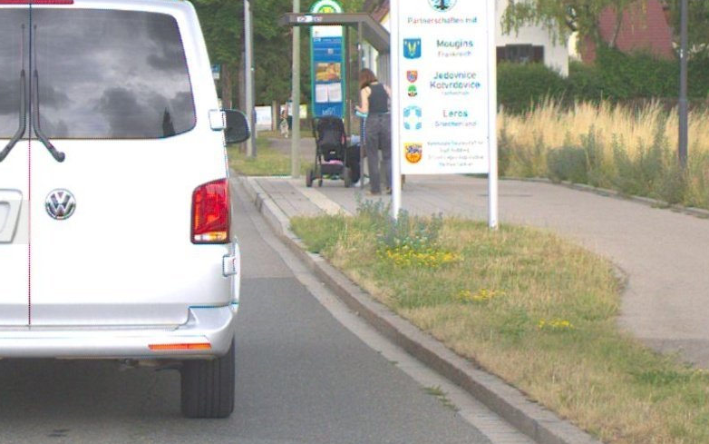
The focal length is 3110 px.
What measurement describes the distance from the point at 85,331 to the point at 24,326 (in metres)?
0.27

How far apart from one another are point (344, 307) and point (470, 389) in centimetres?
614

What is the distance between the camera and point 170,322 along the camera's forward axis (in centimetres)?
1333

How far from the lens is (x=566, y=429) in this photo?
529 inches

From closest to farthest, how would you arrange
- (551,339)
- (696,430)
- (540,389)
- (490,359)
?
(696,430) < (540,389) < (490,359) < (551,339)

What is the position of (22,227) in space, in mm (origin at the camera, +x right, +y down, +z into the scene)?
(-1423, 24, 13265)

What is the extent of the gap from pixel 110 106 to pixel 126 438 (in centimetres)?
146

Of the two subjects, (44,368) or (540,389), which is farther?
(540,389)

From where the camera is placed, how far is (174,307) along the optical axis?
13348 mm

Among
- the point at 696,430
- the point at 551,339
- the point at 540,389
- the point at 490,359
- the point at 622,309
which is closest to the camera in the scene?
the point at 696,430

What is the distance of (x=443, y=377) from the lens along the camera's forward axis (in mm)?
16801

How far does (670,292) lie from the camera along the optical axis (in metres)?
22.6

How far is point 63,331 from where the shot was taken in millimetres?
13275

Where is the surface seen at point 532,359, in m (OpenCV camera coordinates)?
(0.93, 0.71, 16.29)

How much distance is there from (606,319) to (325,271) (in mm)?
7558

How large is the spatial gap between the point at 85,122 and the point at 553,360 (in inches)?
153

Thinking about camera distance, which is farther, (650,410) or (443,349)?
(443,349)

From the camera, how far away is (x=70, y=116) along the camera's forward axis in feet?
43.8

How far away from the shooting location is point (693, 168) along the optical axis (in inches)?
1620

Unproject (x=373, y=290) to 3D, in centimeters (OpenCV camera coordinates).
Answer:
(13, 49, 2266)

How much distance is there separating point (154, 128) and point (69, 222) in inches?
21.6

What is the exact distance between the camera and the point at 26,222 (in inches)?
519

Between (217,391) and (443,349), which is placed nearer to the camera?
(217,391)
